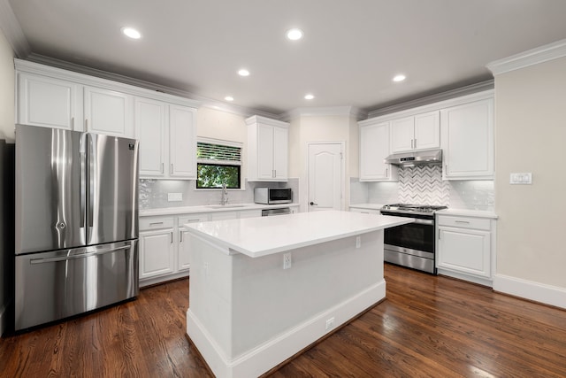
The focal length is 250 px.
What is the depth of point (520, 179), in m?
2.84
